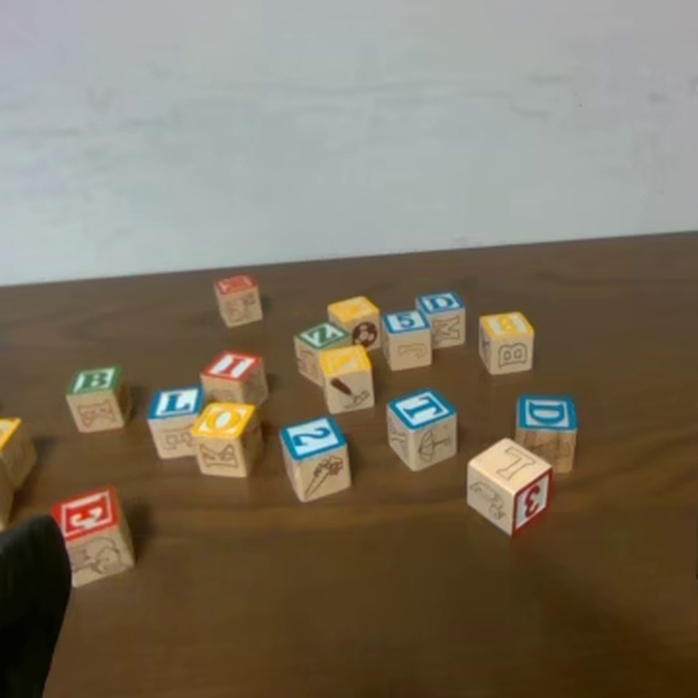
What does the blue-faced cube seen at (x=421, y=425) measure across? About 0.038 meters
